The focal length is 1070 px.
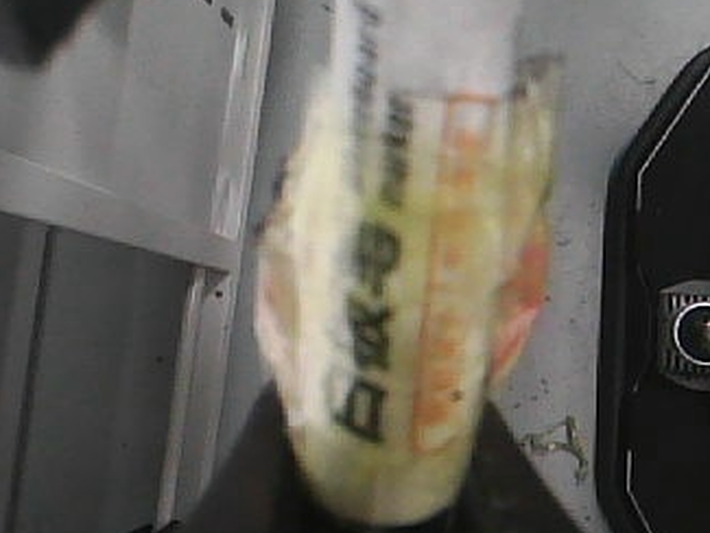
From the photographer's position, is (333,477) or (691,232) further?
(691,232)

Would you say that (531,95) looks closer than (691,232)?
Yes

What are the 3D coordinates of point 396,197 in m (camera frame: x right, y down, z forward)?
(0.003, -0.005, 0.086)

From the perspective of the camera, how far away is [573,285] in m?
1.036

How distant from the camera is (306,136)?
9.2 centimetres

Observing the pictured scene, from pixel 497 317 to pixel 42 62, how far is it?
0.044 metres

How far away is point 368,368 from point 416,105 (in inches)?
0.95

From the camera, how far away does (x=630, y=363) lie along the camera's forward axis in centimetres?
93.6

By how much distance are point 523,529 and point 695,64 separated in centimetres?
94.4

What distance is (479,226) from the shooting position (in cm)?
8.8

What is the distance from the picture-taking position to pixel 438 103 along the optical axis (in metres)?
0.082

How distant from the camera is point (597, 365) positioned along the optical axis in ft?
3.345

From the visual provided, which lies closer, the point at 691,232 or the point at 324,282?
the point at 324,282

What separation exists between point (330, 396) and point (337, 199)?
18mm

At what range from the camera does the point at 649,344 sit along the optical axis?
892mm

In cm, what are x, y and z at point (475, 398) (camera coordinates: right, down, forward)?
(1.1, 1.2, 9.8)

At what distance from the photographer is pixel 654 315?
884mm

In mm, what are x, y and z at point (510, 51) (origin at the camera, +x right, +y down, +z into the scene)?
(12, -17, 83)

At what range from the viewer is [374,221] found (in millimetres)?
87
